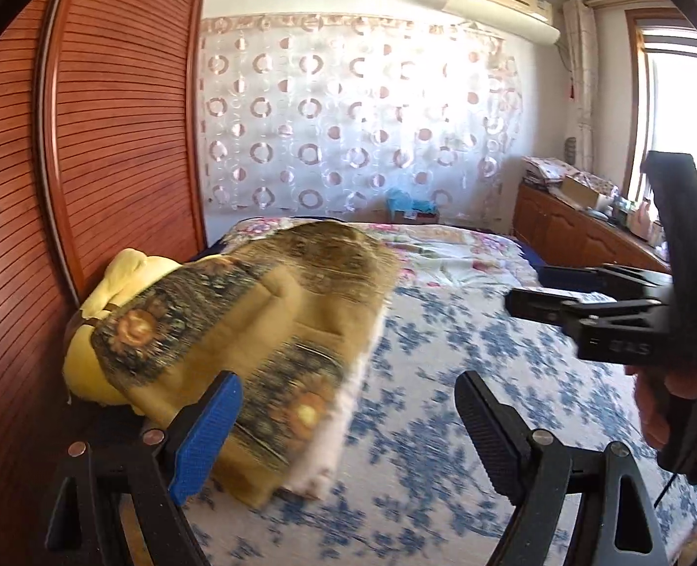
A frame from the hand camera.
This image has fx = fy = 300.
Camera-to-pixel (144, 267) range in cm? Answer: 51.8
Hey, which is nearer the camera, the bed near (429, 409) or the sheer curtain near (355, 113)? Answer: bed
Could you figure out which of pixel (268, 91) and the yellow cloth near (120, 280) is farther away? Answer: pixel (268, 91)
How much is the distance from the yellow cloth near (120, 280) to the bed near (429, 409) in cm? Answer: 58.9
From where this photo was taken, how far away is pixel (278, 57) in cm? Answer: 151.2
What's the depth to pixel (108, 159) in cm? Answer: 51.2
